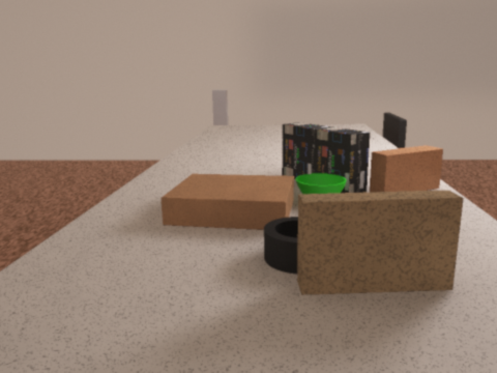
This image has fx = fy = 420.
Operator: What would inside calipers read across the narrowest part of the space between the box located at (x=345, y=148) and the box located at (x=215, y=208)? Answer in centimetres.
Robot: 11.8
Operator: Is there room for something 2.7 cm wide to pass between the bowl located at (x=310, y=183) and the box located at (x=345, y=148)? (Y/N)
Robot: N.
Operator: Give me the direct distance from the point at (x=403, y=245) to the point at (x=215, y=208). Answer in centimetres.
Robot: 35.1
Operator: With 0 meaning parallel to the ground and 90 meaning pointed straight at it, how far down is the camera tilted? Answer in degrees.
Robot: 15
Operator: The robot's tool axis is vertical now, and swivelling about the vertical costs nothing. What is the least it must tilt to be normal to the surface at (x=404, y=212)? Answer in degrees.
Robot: 90
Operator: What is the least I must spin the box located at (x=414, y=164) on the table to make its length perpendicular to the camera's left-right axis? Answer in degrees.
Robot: 67
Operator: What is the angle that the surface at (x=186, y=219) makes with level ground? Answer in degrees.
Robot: 90
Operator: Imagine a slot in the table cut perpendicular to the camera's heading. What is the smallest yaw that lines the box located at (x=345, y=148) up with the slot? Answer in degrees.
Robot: 57
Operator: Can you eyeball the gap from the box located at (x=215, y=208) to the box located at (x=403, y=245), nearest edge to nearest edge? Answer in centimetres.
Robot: 19.0
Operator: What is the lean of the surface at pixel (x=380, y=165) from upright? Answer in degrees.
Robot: 0
